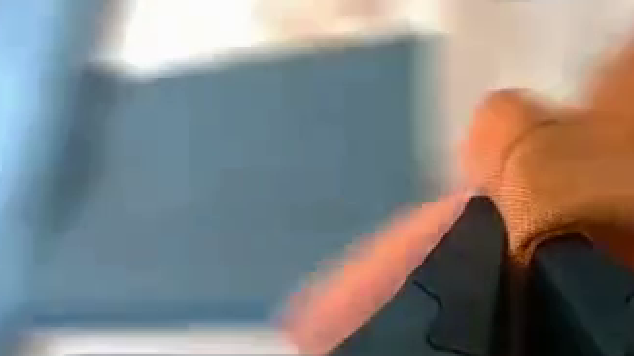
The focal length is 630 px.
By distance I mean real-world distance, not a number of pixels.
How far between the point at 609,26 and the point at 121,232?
1.451 feet

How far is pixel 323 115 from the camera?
0.546m

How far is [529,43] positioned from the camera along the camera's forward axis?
19.06 inches

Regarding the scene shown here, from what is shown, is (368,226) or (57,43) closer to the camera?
(368,226)

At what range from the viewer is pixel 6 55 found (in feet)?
2.447

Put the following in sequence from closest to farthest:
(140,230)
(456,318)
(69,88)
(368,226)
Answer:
(456,318)
(368,226)
(140,230)
(69,88)

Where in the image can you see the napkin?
(539, 185)

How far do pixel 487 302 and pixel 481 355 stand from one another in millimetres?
11

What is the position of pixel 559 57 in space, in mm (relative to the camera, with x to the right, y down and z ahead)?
(191, -95, 470)

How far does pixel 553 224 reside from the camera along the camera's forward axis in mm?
86

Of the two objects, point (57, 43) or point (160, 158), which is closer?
point (160, 158)

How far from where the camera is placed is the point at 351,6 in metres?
0.570

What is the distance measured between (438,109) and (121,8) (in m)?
0.375

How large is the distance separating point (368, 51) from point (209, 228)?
0.654 ft

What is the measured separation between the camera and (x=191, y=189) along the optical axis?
0.577 meters

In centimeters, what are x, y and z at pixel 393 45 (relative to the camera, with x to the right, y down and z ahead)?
(6.6, -11.4, 53.8)

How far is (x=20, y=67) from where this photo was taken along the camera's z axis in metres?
0.731

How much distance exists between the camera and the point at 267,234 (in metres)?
0.522
